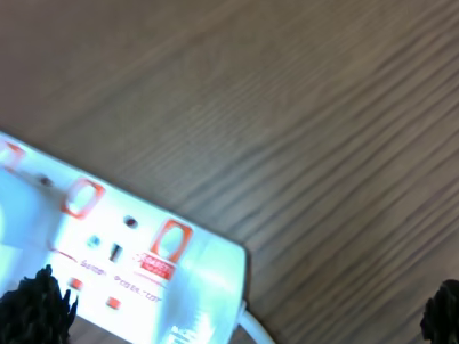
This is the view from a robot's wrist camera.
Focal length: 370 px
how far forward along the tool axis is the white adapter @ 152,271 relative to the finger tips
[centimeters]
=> 7.6cm
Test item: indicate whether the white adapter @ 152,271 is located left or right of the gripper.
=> left
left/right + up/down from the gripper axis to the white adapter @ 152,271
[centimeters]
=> 5.4cm to the left; 5.8cm down
